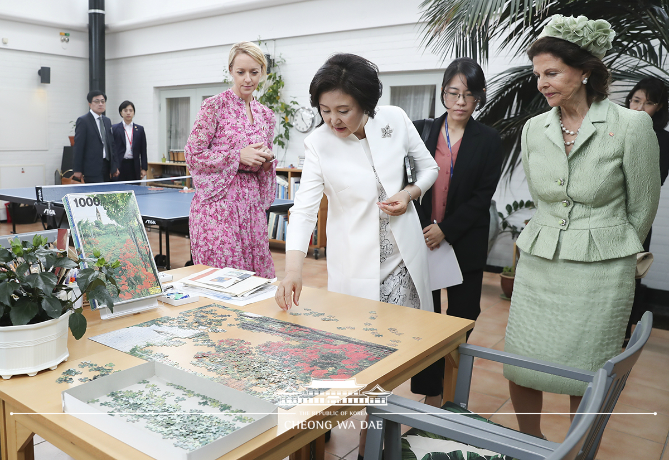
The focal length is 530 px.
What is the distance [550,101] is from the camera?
185 cm

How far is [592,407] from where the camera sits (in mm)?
990

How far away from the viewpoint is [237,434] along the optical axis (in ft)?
3.15

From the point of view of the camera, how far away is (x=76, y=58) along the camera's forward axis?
30.8 feet

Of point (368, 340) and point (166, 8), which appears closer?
point (368, 340)

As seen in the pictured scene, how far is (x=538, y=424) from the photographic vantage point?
206 cm

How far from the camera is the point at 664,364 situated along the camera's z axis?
3.53 m

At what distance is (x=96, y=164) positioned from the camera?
6641mm

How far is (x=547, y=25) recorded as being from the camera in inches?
71.3

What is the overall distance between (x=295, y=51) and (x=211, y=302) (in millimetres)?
6022

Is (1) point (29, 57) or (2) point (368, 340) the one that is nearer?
(2) point (368, 340)

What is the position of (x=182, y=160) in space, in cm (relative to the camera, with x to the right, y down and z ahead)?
(-241, -111, 836)

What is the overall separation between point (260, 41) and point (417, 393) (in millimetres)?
5999

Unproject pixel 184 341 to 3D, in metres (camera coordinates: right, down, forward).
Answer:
(-0.42, 0.31, 1.48)

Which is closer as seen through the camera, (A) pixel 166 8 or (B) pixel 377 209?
(B) pixel 377 209

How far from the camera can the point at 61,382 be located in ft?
3.97

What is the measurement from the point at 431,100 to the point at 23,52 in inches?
271

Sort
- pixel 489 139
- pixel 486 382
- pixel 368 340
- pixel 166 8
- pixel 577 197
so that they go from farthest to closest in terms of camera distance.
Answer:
1. pixel 166 8
2. pixel 486 382
3. pixel 489 139
4. pixel 577 197
5. pixel 368 340

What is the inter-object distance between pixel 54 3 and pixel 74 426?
983cm

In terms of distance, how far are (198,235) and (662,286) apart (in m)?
4.41

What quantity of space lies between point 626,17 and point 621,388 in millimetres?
3204

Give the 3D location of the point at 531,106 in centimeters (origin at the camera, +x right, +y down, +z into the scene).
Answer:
(158, -99, 422)

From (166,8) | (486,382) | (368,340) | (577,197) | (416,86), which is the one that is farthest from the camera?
(166,8)
